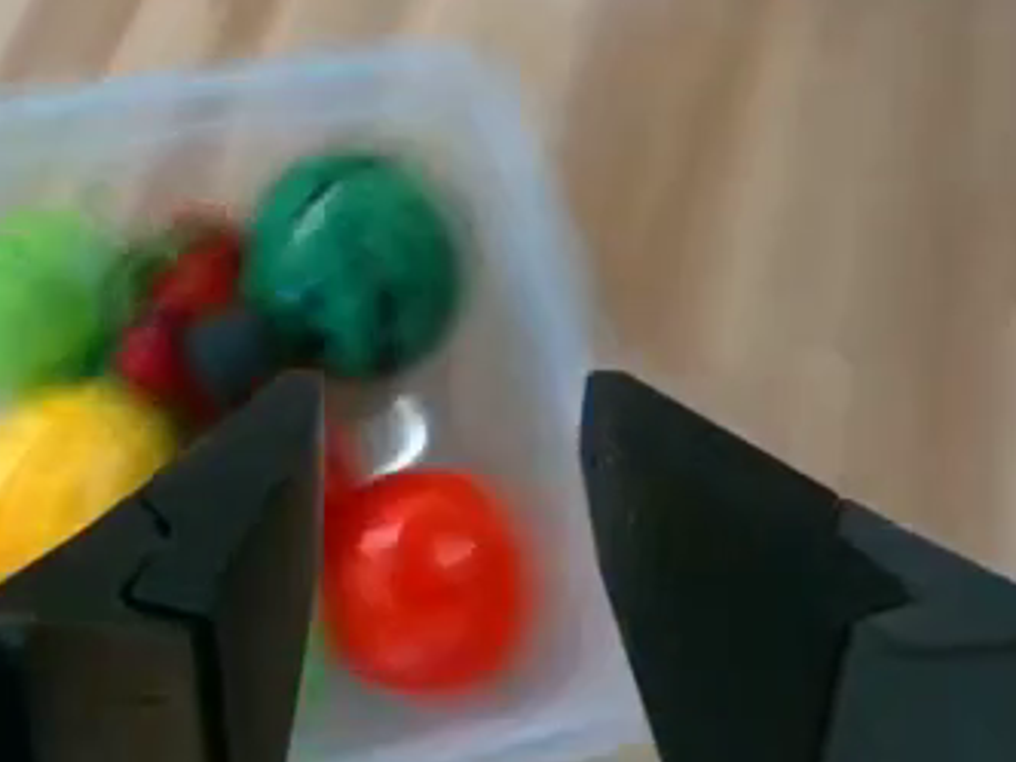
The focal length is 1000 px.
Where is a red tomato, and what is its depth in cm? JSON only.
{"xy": [423, 579], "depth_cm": 22.2}
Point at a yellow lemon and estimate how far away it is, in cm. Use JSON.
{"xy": [78, 445], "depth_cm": 22.8}
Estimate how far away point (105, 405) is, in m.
0.235
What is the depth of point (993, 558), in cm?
28.8
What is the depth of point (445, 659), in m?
0.222
